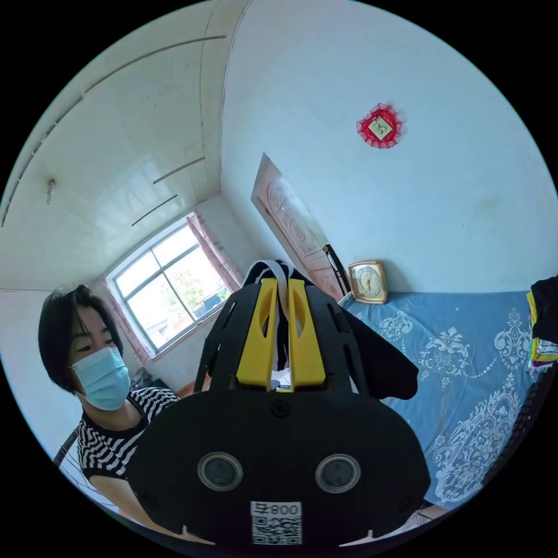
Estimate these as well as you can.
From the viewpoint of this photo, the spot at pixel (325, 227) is 1.32 m away.
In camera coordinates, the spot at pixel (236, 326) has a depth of 0.08 m.
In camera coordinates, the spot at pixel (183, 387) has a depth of 2.72 m.
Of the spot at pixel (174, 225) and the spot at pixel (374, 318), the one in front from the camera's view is the spot at pixel (374, 318).
